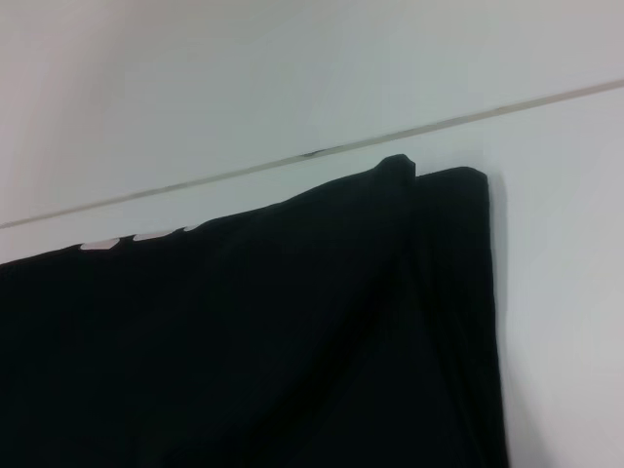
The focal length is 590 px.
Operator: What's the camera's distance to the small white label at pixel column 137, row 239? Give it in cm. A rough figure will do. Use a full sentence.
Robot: The estimated depth of the small white label at pixel column 137, row 239 from the camera is 40 cm.
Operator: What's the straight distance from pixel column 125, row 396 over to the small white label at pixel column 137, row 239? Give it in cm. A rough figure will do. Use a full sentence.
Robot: The vector from pixel column 125, row 396 to the small white label at pixel column 137, row 239 has a length of 12 cm.
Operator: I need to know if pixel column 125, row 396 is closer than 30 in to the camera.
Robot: yes
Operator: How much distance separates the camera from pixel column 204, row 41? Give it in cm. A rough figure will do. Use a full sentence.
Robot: Relative to the camera, pixel column 204, row 41 sits at a depth of 53 cm.
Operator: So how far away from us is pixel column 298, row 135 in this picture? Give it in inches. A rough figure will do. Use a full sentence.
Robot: Seen from the camera, pixel column 298, row 135 lies at a depth of 15 in.
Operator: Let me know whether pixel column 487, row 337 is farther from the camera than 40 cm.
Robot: no
